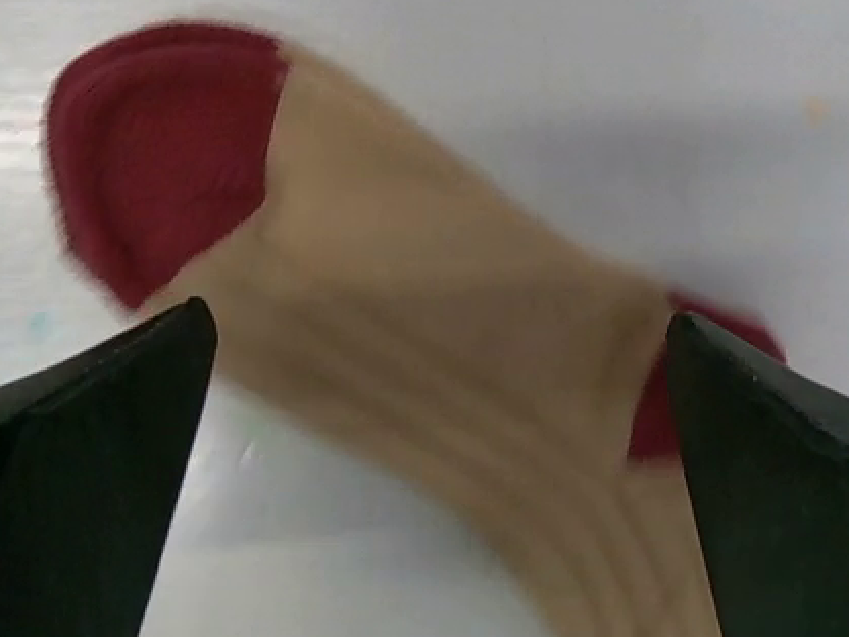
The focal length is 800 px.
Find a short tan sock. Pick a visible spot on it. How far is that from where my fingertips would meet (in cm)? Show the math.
Where the fingertips would meet: at (436, 327), depth ~ 14.9 cm
Short tan sock: at (386, 299), depth ~ 19.4 cm
Ahead = object depth - fingertip depth = 19.4 - 14.9 = 4.5 cm
Right of the fingertips ~ -1.4 cm
Down from the fingertips ~ -0.1 cm
Straight-line distance = sqrt(ahead**2 + right**2 + down**2) = sqrt(4.5**2 + (-1.4)**2 + (-0.1)**2) = 4.7 cm
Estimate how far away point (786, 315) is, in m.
0.215
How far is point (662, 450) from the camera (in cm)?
20.7
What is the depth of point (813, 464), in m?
0.086
